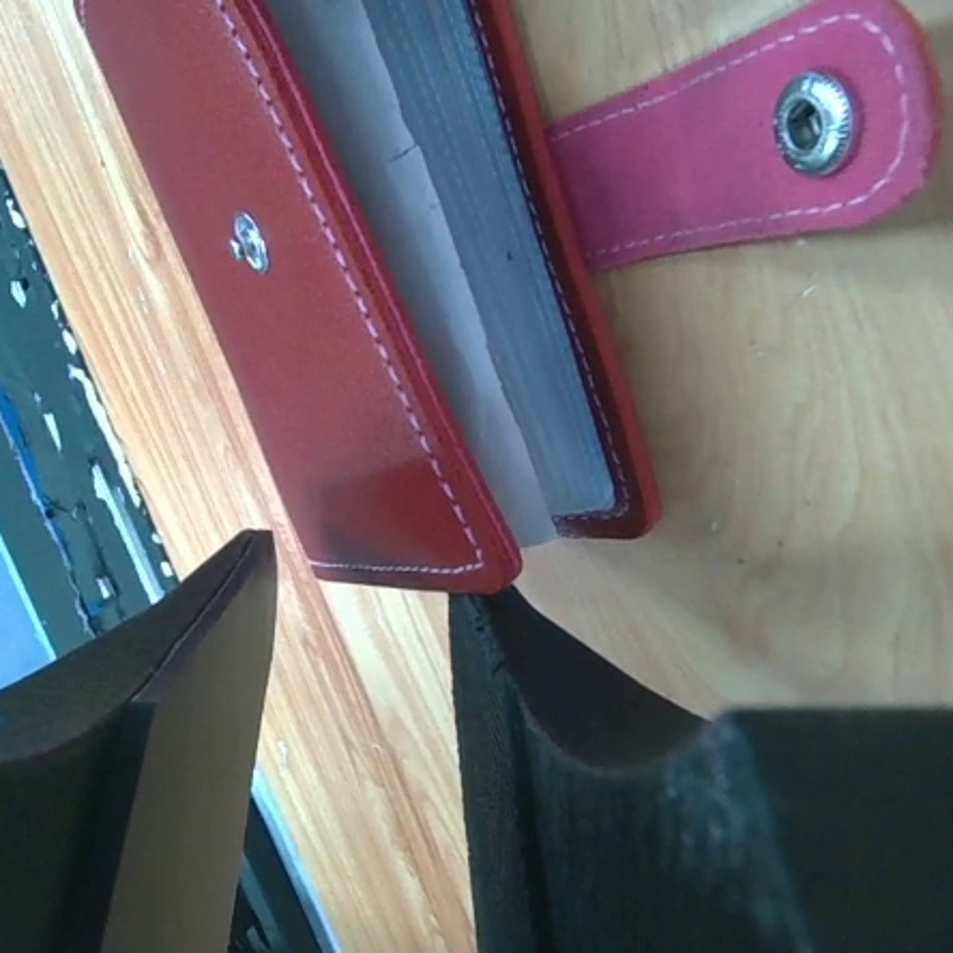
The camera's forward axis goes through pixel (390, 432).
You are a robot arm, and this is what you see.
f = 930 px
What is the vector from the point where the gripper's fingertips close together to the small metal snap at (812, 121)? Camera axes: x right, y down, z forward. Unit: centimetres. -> (4.7, -5.0, -5.9)
